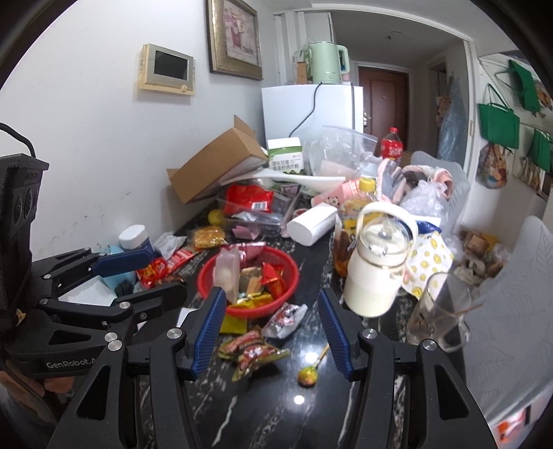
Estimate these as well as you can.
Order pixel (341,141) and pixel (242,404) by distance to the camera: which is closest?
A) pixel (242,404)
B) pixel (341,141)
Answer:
A) pixel (242,404)
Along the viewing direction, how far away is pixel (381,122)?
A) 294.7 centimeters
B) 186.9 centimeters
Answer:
A) 294.7 centimeters
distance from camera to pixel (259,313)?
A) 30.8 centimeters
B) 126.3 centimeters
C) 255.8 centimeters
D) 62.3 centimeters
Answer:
A) 30.8 centimeters
